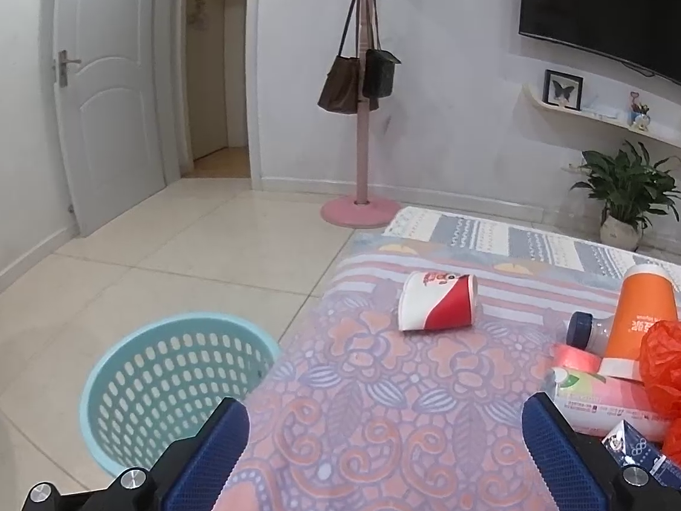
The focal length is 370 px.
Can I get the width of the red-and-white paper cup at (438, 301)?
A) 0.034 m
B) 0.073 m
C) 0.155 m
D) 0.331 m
B

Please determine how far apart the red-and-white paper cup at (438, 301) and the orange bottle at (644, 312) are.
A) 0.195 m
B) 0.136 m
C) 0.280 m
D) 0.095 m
A

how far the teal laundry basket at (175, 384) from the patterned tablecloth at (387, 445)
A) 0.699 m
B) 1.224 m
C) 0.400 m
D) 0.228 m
C

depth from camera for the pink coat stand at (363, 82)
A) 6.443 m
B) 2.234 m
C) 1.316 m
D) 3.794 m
C

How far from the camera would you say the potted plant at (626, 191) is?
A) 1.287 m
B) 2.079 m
A

